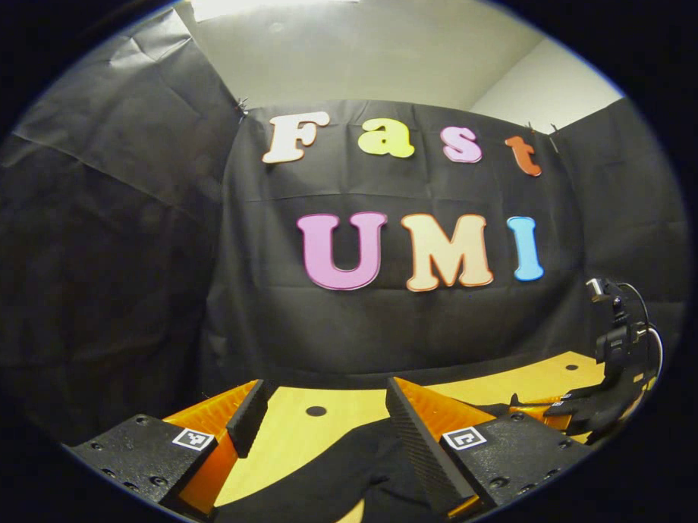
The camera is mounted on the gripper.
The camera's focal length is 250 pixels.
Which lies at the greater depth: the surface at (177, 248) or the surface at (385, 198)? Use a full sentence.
Of the surface at (177, 248) and the surface at (385, 198), the one farther from the camera is the surface at (385, 198).

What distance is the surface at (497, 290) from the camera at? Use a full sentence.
From the lens, the surface at (497, 290) is about 0.759 m away.

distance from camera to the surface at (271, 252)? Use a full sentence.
The distance between the lens and the surface at (271, 252) is 0.821 m.

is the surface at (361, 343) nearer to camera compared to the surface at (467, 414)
no

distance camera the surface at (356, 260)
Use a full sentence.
The distance between the lens and the surface at (356, 260) is 0.793 m.

